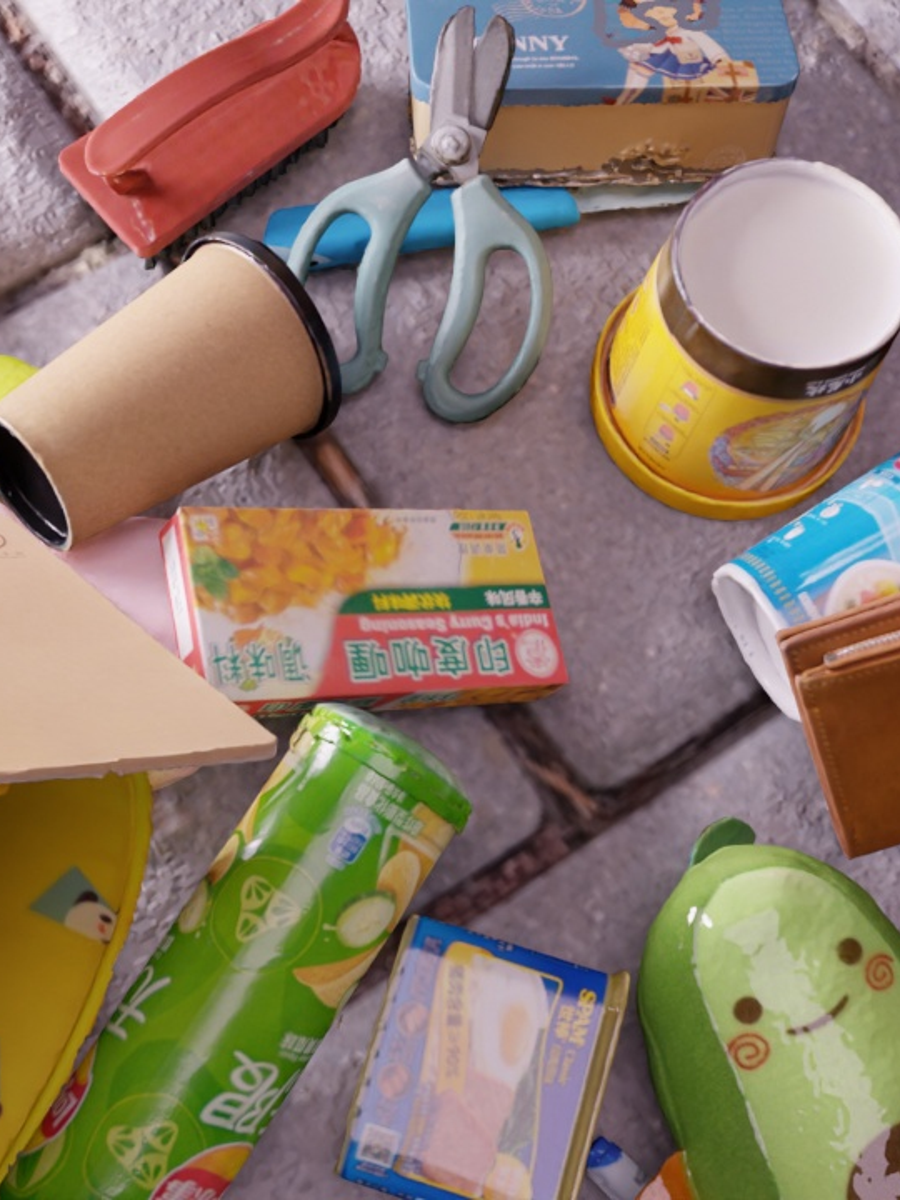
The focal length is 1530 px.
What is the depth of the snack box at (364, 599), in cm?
59.7
